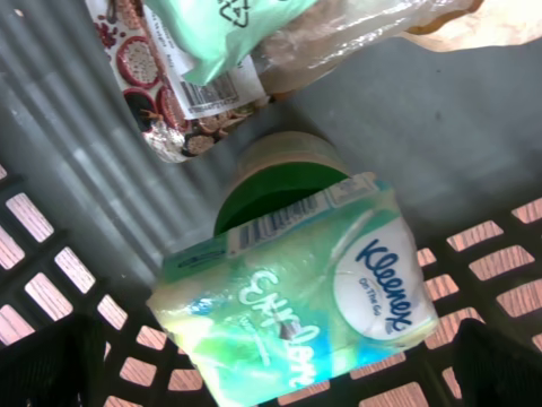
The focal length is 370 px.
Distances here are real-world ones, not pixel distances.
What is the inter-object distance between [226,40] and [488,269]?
0.510 feet

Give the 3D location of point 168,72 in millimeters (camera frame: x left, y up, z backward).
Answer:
(44, 57, -159)

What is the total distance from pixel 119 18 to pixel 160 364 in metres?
0.175

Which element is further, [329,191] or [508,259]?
[508,259]

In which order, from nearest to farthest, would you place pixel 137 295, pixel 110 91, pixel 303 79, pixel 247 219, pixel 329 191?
pixel 329 191, pixel 247 219, pixel 303 79, pixel 110 91, pixel 137 295

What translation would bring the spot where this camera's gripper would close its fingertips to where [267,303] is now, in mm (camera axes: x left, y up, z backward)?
(1, 6, -7)

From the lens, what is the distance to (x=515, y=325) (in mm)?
147

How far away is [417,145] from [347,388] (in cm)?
12.7

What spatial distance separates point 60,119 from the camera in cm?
19.2

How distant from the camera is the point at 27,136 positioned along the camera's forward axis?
0.632ft

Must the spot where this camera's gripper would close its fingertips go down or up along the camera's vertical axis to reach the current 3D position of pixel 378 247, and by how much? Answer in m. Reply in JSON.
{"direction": "up", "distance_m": 0.022}

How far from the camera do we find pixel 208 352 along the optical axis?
0.358 feet

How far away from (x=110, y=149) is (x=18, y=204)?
2.02 inches

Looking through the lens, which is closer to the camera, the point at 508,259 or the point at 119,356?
the point at 508,259

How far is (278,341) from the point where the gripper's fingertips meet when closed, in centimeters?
1.2

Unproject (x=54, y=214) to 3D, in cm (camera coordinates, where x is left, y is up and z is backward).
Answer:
(11.8, -0.6, -19.9)

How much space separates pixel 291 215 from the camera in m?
0.107

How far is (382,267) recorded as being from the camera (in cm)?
9.8

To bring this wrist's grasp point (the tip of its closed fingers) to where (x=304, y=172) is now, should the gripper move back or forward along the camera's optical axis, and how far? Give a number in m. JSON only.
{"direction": "forward", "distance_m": 0.039}

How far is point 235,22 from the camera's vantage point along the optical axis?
0.116m

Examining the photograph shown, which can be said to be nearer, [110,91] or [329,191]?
[329,191]

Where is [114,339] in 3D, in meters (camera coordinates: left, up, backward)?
(0.086, -0.075, -0.201)

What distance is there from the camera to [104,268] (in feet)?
0.707

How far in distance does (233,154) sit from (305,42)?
7.6 centimetres

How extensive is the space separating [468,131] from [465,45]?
45 millimetres

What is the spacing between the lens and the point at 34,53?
0.180 m

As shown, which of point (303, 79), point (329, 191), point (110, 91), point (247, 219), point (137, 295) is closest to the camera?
point (329, 191)
